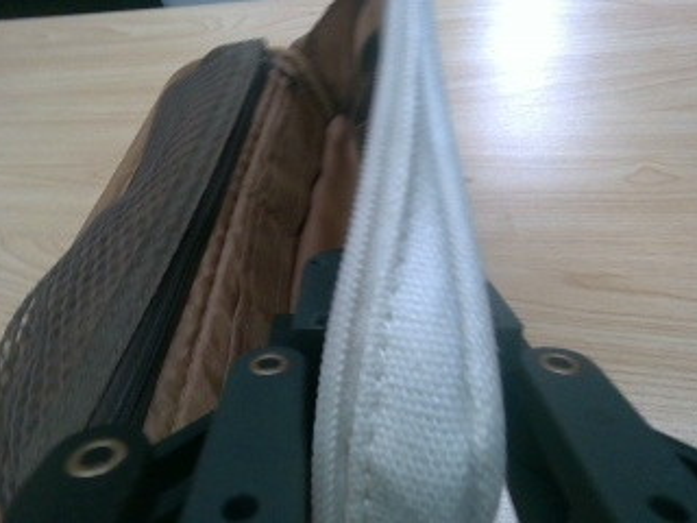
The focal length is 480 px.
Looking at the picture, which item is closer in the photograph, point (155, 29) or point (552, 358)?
point (552, 358)

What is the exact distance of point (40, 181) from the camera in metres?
0.26

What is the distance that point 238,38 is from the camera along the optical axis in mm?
344

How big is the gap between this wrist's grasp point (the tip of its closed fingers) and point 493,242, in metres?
0.09

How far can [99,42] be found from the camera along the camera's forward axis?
37.8 centimetres

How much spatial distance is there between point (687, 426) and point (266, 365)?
132 millimetres

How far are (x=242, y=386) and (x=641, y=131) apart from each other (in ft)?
0.74

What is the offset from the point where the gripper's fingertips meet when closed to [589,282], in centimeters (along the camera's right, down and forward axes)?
(7.9, 0.1, 5.9)

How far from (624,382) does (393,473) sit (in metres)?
0.12

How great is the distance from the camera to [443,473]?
65 mm

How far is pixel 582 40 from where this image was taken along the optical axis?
10.83 inches

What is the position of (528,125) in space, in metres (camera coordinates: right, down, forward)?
(0.088, -0.067, 0.233)

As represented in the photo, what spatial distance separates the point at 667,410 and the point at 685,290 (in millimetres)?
47

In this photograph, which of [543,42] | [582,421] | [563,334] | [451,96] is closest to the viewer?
[582,421]

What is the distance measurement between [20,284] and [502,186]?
22.1cm

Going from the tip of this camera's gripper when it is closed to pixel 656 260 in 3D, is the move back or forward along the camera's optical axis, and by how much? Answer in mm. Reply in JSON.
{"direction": "forward", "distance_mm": 61}

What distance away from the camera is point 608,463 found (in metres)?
0.05

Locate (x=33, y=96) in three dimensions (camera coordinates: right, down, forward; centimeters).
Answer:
(-22.3, -11.7, 33.2)

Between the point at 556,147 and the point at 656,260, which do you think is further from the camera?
the point at 556,147

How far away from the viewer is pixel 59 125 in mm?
300

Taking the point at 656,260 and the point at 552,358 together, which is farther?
the point at 656,260

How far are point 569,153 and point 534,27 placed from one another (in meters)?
0.12

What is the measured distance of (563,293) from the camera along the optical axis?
0.17 metres

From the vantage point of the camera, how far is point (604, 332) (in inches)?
6.23

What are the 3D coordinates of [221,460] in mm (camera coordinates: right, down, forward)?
(-15, 23, 54)

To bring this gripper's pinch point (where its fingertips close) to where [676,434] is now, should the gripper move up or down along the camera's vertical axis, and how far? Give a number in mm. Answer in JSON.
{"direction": "down", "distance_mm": 44}

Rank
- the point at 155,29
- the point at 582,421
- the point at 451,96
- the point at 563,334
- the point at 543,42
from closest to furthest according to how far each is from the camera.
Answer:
1. the point at 582,421
2. the point at 563,334
3. the point at 451,96
4. the point at 543,42
5. the point at 155,29
